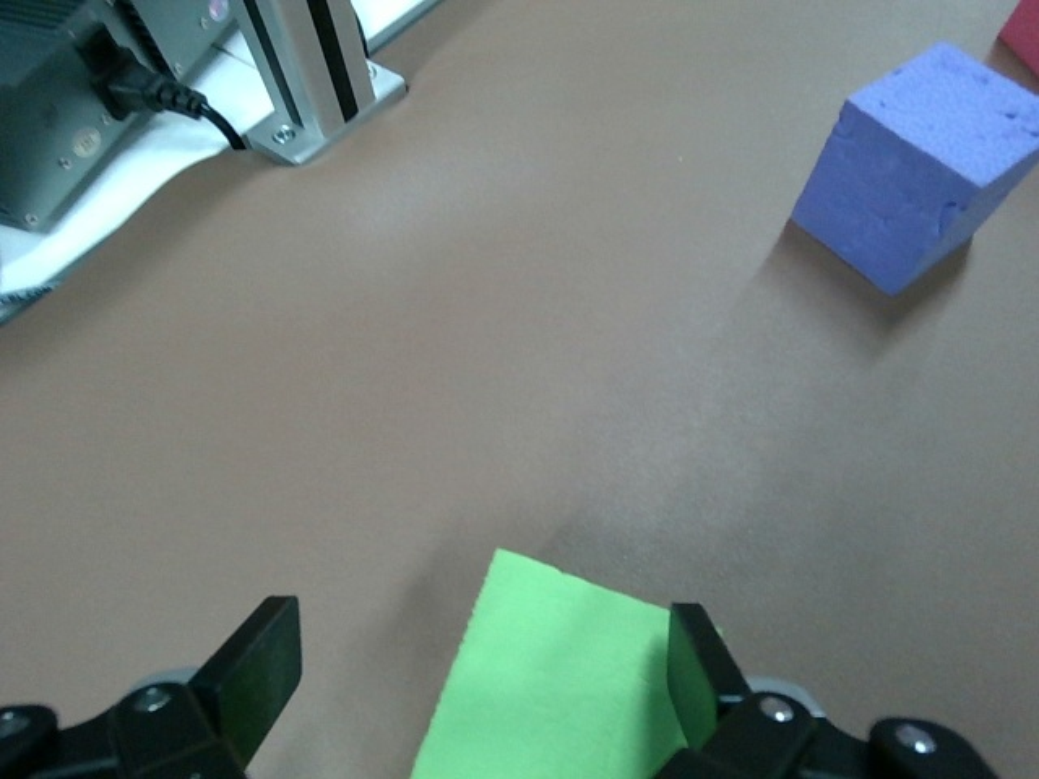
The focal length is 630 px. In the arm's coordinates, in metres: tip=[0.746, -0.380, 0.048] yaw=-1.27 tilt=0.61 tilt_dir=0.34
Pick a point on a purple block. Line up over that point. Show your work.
Purple block: pixel (929, 146)
Going straight down, the gripper lands at: (485, 634)
Offset right in the picture ≈ 0.161 m
Offset up in the picture ≈ 0.162 m
Picture right, in the arm's axes = (cos(yaw), sin(yaw)) = (cos(-1.27), sin(-1.27)) = (0.296, -0.955)
Picture up, in the arm's axes = (-sin(yaw), cos(yaw)) = (0.955, 0.296)
Move = offset right · picture right + offset up · picture up = 0.161 · (0.296, -0.955) + 0.162 · (0.955, 0.296) = (0.202, -0.106) m
Target = tip + move = (0.746, -0.380) + (0.202, -0.106) = (0.948, -0.486) m
Distance to move = √(0.202² + (-0.106)²) = 0.228 m
Lined up before the move (within 0.02 m)? 0.228 ≥ 0.02, so no
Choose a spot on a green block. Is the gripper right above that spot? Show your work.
Green block: pixel (554, 693)
Going straight down, the gripper lands at: (485, 634)
Offset right in the picture ≈ 0.017 m
Offset up in the picture ≈ -0.016 m
Picture right, in the arm's axes = (cos(yaw), sin(yaw)) = (cos(-1.27), sin(-1.27)) = (0.296, -0.955)
Picture up, in the arm's axes = (-sin(yaw), cos(yaw)) = (0.955, 0.296)
Move = offset right · picture right + offset up · picture up = 0.017 · (0.296, -0.955) + (-0.016) · (0.955, 0.296) = (-0.010, -0.021) m
Target = tip + move = (0.746, -0.380) + (-0.010, -0.021) = (0.736, -0.401) m
Distance to move = √((-0.010)² + (-0.021)²) = 0.023 m
Lined up (within 0.02 m)? 0.023 ≥ 0.02, so no
